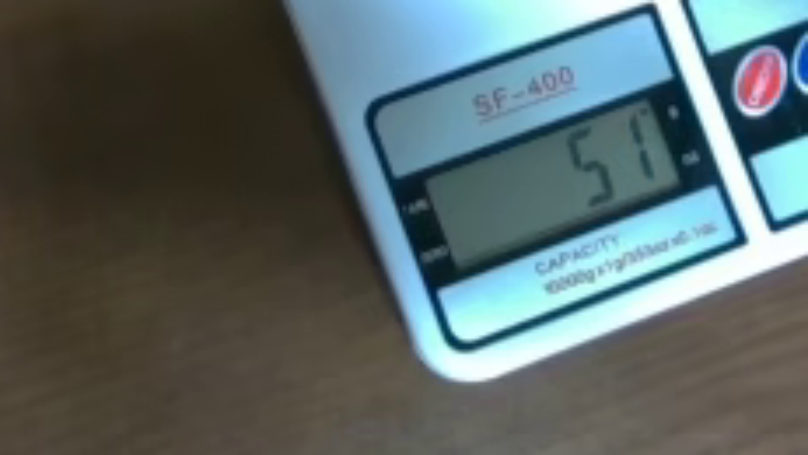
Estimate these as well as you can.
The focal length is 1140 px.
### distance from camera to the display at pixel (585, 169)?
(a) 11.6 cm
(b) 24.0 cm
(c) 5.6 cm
(b)

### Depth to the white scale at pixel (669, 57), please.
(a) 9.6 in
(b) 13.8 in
(a)

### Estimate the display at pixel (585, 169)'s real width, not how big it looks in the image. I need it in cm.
2.0 cm

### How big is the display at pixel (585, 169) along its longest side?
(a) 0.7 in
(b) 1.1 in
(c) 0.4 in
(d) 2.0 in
(d)

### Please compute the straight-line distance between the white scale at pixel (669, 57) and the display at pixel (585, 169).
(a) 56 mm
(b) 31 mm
(b)

